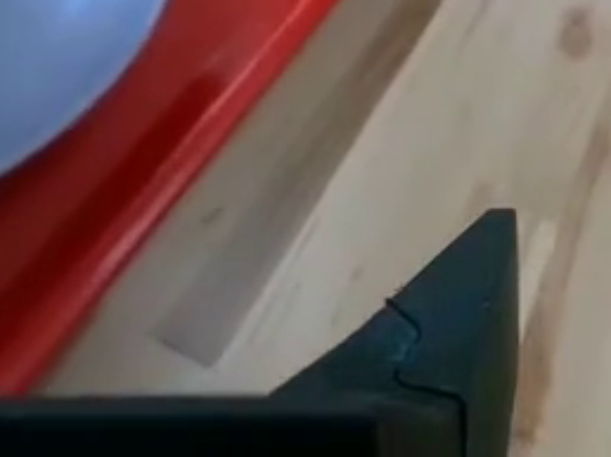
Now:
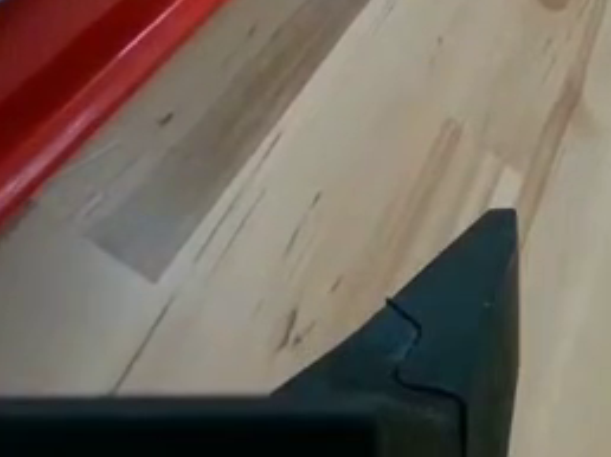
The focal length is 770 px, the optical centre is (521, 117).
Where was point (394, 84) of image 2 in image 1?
[424, 154]
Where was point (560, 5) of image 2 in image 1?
[584, 52]
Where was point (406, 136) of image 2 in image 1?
[439, 202]
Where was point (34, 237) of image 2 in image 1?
[103, 339]
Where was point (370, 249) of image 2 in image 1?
hidden
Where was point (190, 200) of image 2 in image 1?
[239, 288]
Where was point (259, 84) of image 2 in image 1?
[296, 171]
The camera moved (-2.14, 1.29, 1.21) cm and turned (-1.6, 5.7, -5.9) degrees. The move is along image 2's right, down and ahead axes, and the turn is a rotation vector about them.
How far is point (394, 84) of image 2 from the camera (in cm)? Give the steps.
In image 1: (424, 154)
Lens distortion: small
Corrected for the turn = (424, 154) rotated by (1.6, -5.7, 5.9) degrees = (343, 119)
Parallax in x = 343 - 394 = -51 px
Pixels from centre = 343 - 521 = -178 px
Depth = (focal length × move right - pixels from centre × move ahead) / parallax = (770 × (-2.14) - (-178) × 1.21) / (-51) = (-1647.8 - (-215.38)) / (-51) = -1432.42 / (-51) = 28.1 cm
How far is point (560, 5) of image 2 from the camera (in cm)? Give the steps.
In image 1: (584, 52)
Lens distortion: small
Corrected for the turn = (584, 52) rotated by (1.6, -5.7, 5.9) degrees = (515, 33)
Parallax in x = 515 - 560 = -45 px
Pixels from centre = 515 - 521 = -6 px
Depth = (focal length × move right - pixels from centre × move ahead) / parallax = (770 × (-2.14) - (-6) × 1.21) / (-45) = (-1647.8 - (-7.26)) / (-45) = -1640.54 / (-45) = 36.5 cm
